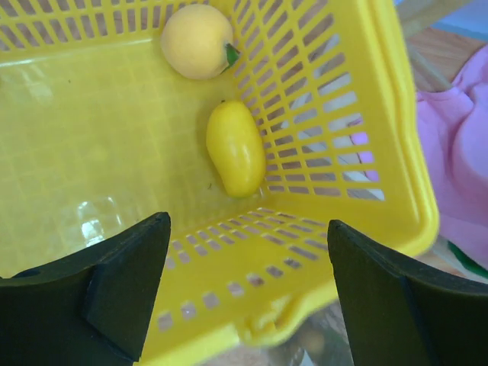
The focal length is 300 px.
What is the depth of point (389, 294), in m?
0.083
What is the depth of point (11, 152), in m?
0.327
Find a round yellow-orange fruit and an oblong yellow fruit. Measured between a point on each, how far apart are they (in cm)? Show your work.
Round yellow-orange fruit: pixel (197, 40), depth ≈ 32.0 cm
Oblong yellow fruit: pixel (237, 149), depth ≈ 35.1 cm
Gap in the image plane ≈ 12.2 cm
Depth gap = 35.1 − 32.0 = 3.1 cm
Total distance = √(gap in the image plane² + depth gap²) = √(12.2² + 3.1²) = 12.6 cm
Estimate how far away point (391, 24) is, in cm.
20.1
